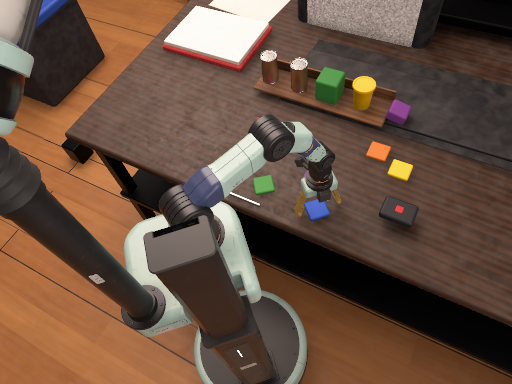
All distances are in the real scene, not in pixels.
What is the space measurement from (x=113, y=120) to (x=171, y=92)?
0.229 m

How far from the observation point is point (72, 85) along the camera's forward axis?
266.9cm

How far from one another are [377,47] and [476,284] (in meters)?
0.913

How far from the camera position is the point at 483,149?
121.2cm

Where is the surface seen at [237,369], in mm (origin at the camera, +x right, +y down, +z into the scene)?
(-52, 500, 1165)

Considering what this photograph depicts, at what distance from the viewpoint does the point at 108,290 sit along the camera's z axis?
669 millimetres

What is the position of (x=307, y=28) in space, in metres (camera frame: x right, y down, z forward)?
(0.202, -0.641, 1.621)

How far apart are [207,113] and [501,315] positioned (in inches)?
41.06

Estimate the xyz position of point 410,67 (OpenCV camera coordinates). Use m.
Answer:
(0.536, -0.432, 1.436)

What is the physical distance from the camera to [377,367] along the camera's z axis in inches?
63.90

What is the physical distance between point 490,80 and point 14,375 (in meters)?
2.175

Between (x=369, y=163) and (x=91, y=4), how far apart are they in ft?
9.473

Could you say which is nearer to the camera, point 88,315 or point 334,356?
point 334,356

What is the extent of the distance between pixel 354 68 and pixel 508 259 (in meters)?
0.782

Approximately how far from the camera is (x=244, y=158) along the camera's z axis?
0.777 m

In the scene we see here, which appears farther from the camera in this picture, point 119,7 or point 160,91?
point 119,7

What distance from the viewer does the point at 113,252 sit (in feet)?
6.637

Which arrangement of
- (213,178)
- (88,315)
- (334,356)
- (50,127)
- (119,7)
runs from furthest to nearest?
(119,7), (50,127), (88,315), (334,356), (213,178)

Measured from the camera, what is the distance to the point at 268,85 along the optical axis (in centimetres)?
143.3

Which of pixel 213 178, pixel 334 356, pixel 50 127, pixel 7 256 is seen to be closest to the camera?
pixel 213 178

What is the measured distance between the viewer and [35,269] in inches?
79.49

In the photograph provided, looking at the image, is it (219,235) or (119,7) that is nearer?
(219,235)

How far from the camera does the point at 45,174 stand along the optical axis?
233.7 centimetres
